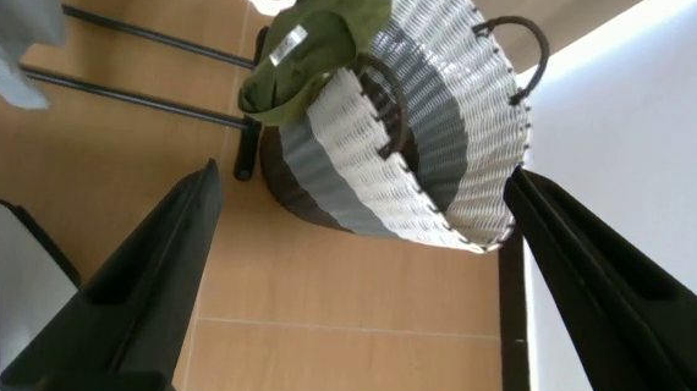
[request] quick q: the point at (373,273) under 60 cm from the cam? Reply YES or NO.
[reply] NO
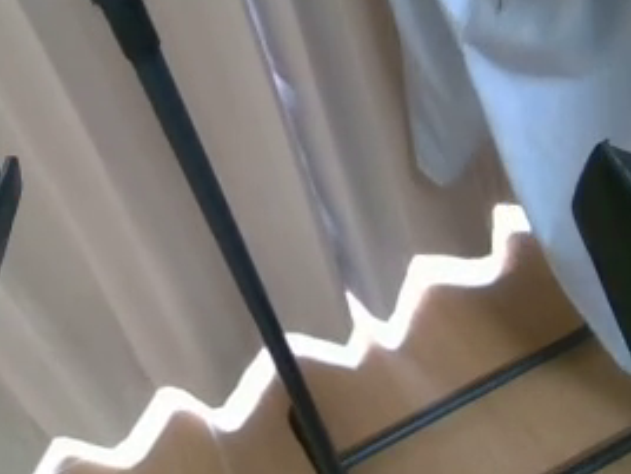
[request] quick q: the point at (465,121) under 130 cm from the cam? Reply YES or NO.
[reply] YES
